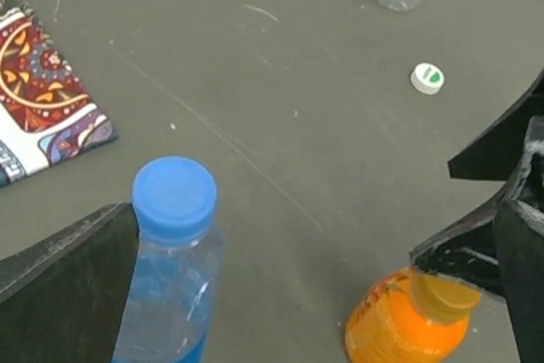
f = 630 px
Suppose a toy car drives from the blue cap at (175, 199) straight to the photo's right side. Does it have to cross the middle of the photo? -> yes
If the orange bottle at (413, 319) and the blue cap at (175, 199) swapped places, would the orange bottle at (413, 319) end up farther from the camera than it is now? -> no
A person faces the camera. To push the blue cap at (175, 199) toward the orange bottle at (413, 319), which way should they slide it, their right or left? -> left
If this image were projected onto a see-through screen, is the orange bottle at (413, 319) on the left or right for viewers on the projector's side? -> right
